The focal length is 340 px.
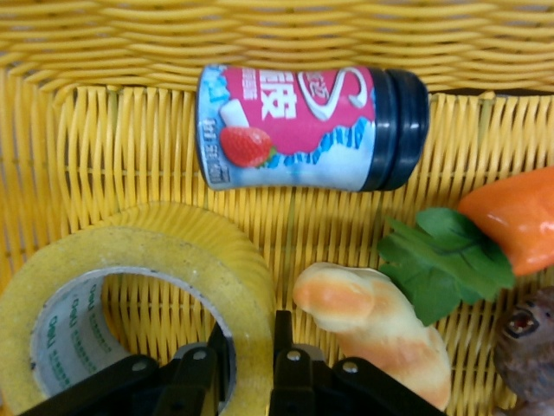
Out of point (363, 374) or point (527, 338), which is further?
point (527, 338)

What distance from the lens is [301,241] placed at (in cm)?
17.0

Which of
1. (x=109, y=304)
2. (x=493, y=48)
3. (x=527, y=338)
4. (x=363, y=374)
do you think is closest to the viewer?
(x=363, y=374)

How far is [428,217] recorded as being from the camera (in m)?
0.15

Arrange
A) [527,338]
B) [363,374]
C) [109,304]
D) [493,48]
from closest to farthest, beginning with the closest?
[363,374]
[493,48]
[527,338]
[109,304]

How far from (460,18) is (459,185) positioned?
0.08m

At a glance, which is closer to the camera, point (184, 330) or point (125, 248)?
point (125, 248)

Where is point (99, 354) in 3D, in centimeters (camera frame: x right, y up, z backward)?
(-8.9, -7.2, -16.4)

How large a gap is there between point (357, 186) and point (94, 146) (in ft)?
0.41

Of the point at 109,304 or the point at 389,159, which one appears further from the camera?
the point at 109,304

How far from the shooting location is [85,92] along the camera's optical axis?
0.15 m

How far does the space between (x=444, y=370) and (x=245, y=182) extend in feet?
0.40

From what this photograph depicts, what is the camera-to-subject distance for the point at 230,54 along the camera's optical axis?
13.2 cm

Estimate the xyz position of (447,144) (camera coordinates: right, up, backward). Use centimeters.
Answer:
(8.1, 3.1, -16.0)

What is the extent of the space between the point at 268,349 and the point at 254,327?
1.1cm

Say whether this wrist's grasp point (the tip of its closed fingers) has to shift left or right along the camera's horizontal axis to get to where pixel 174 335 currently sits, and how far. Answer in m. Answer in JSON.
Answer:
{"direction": "left", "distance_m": 0.047}

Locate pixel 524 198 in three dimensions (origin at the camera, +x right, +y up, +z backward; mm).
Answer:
(98, 4, -133)

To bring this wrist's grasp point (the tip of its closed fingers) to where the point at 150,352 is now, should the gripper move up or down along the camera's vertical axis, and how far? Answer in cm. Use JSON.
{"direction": "down", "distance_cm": 2.0}

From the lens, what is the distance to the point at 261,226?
172 mm

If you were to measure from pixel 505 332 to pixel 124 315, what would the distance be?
0.19 metres

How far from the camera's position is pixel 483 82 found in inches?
5.82

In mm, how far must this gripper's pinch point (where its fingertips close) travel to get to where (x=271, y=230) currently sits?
50

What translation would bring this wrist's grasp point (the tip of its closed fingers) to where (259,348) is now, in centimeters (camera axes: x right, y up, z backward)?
(0.3, 0.7, 3.8)

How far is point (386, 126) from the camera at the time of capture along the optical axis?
113 millimetres

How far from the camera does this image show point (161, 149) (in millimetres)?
164

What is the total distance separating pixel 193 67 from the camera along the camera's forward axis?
0.14 meters

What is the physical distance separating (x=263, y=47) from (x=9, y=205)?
131 mm
